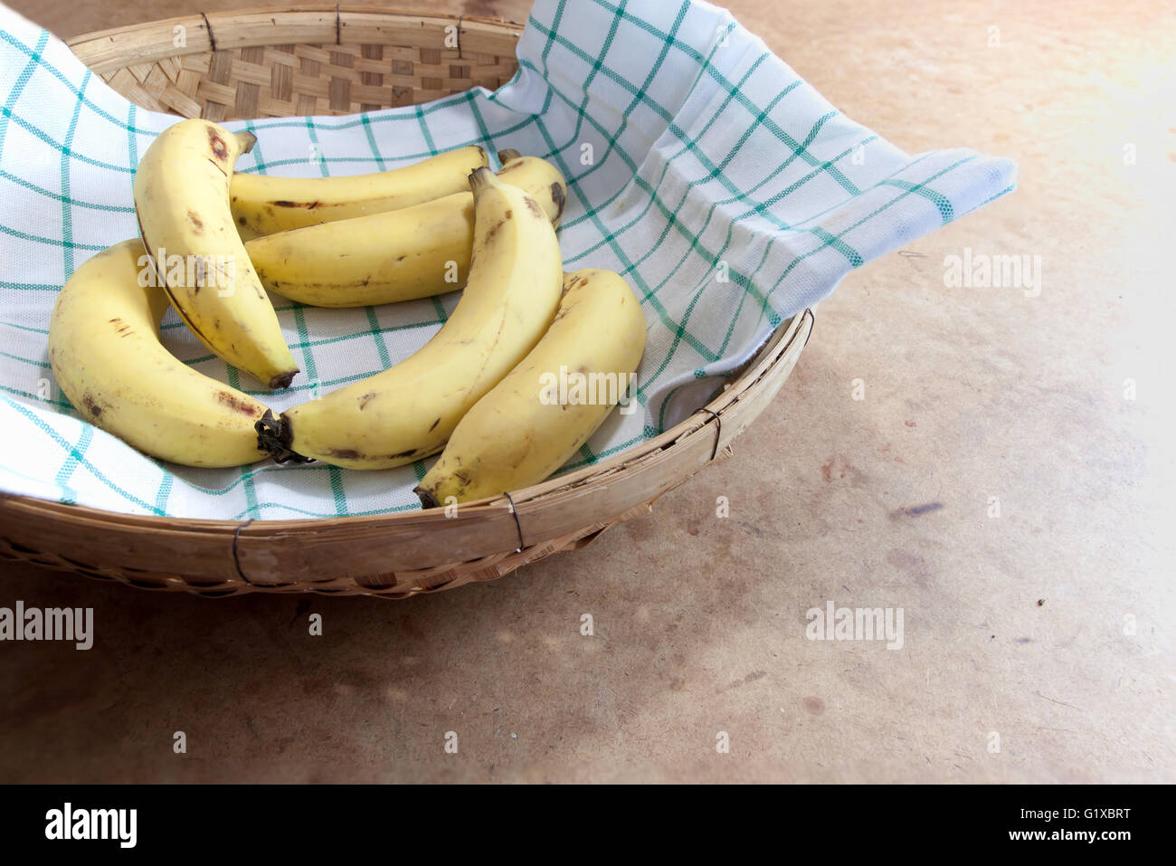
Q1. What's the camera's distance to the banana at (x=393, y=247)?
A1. About 588mm.

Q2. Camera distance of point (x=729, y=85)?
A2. About 614mm.

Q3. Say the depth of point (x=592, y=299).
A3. About 546mm.

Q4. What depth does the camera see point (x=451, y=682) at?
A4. About 508mm.

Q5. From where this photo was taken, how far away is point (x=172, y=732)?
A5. About 487mm.

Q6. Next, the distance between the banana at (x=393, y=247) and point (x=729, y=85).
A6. About 185mm.

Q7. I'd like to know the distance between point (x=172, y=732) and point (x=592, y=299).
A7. About 249mm.

